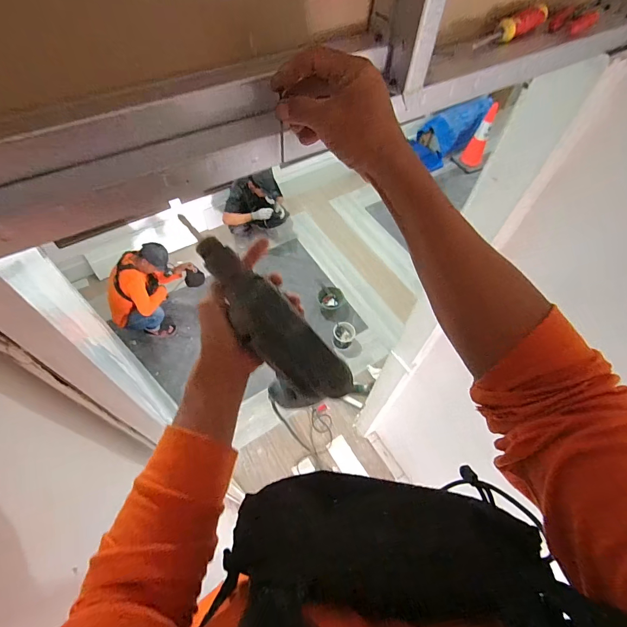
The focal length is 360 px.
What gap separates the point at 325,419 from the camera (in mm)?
2569

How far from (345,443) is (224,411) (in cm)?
231.4

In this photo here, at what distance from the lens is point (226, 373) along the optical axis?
0.37 meters

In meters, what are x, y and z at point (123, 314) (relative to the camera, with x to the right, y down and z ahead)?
(-1.314, 0.010, 2.509)

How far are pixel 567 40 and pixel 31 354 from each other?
0.84 m

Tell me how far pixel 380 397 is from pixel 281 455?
0.87 metres

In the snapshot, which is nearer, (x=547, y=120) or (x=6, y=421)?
(x=6, y=421)

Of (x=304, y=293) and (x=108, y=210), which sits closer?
(x=108, y=210)

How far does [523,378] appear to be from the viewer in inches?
11.10

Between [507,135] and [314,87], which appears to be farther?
[507,135]

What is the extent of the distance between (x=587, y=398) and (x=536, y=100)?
67.1cm

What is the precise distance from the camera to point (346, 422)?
2.51 meters

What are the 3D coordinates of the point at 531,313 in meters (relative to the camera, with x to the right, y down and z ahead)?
(0.173, 0.000, 0.284)

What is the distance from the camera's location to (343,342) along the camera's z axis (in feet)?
9.17

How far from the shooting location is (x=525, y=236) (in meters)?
0.93

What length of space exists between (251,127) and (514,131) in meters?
0.64

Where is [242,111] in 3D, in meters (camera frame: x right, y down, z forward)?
(-0.072, -0.206, 0.367)

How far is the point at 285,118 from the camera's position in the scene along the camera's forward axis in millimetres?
347

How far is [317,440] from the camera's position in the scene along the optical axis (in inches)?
98.79

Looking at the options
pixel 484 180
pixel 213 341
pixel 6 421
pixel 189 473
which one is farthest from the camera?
pixel 484 180

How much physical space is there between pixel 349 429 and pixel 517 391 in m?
2.35

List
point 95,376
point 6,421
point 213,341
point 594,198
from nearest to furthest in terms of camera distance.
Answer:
point 213,341 → point 6,421 → point 95,376 → point 594,198

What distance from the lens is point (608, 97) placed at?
2.219ft
